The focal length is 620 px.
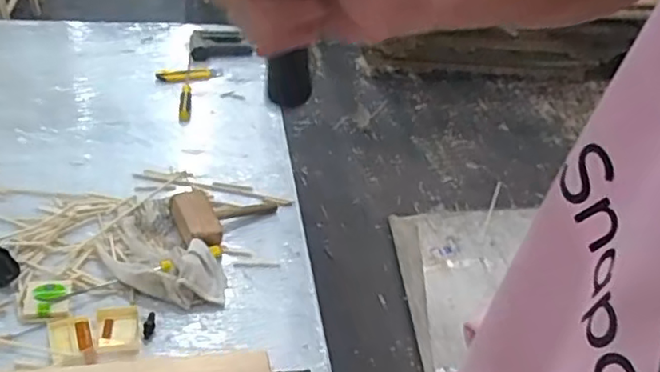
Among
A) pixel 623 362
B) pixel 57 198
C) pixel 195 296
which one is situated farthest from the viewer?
pixel 57 198

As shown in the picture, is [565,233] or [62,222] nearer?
[565,233]

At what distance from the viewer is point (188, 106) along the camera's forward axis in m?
1.479

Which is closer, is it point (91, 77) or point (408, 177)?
point (91, 77)

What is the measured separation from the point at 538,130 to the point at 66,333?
213.5 cm

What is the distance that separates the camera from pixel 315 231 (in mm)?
1976

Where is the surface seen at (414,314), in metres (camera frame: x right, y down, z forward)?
(0.227, 0.351, 1.761)

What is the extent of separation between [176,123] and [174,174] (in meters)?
0.196

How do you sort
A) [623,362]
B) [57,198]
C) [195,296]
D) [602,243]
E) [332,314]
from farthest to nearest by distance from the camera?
[332,314] > [57,198] > [195,296] > [602,243] > [623,362]

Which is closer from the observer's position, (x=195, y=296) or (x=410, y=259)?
(x=195, y=296)

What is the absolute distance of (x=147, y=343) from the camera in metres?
0.978

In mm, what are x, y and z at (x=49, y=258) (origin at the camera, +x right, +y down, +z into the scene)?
(-507, 131, 1074)

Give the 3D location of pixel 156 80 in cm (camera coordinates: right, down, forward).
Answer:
(-45.6, -27.7, 158.0)

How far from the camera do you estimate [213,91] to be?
156.7 centimetres

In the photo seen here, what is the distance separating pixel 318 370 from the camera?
985mm

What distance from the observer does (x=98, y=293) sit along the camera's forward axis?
1029 millimetres

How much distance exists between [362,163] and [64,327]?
1488 mm

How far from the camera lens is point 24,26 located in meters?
1.635

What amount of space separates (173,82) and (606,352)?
4.670 ft

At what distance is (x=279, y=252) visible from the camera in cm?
118.1

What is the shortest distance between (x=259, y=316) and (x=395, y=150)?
1.462 meters

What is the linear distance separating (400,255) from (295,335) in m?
0.945

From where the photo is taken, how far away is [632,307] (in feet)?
0.969
